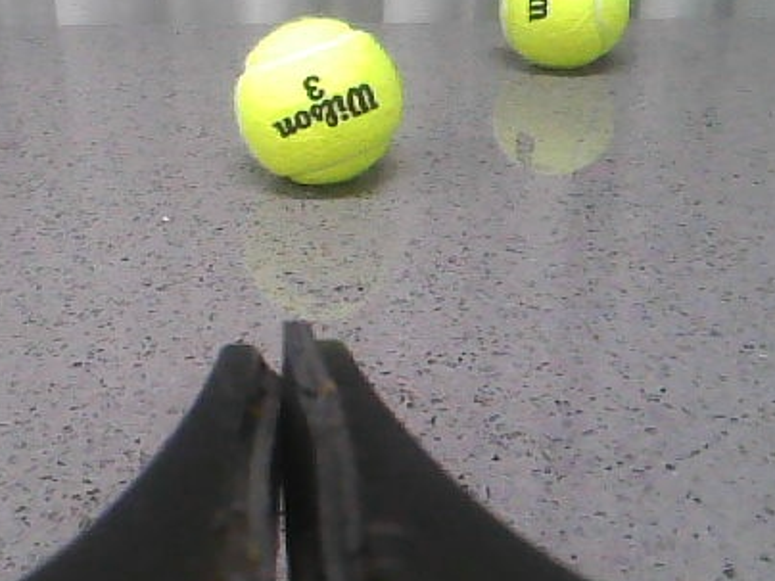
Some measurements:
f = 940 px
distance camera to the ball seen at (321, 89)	0.352 metres
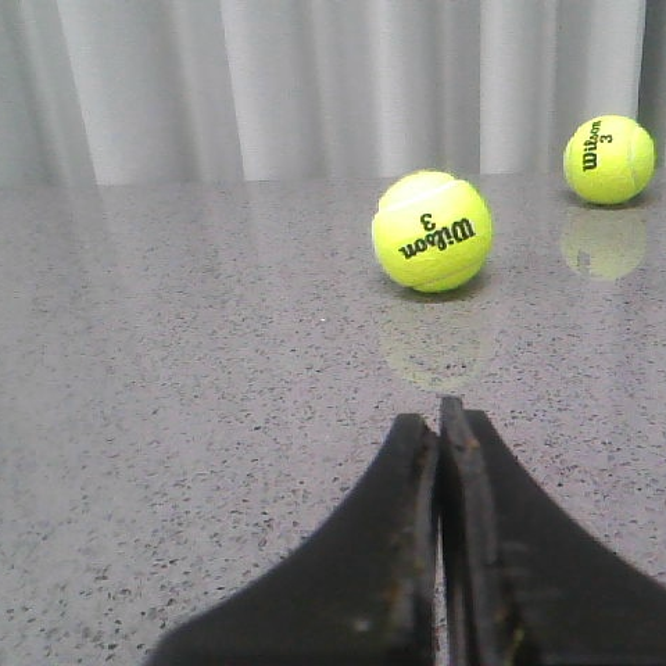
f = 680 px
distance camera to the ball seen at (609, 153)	0.496 metres
